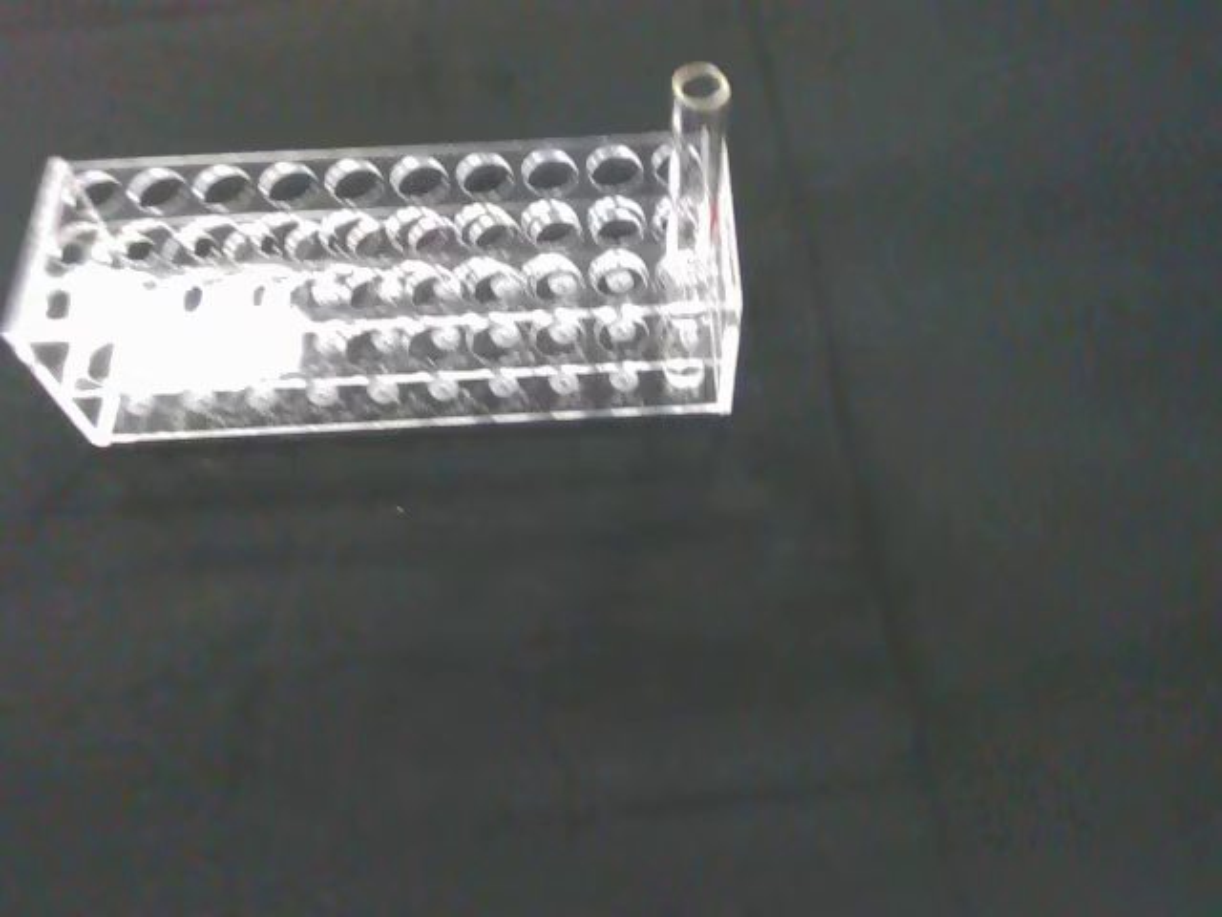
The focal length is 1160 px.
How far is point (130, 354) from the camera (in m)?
0.43
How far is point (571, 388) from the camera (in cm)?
45.7
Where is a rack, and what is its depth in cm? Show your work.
Position in the image: (384, 287)
Edges: (16, 277), (735, 237)
Size in the image = sqrt((735 - 16)^2 + (277 - 237)^2) = 720 px
Real size: about 25.5 cm
Distance = focal length * real size / size in the image = 1160 * 25.5 / 720 = 41.1 cm
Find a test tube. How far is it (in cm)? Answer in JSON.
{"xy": [697, 172], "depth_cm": 40.9}
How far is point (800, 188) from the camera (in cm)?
51.2
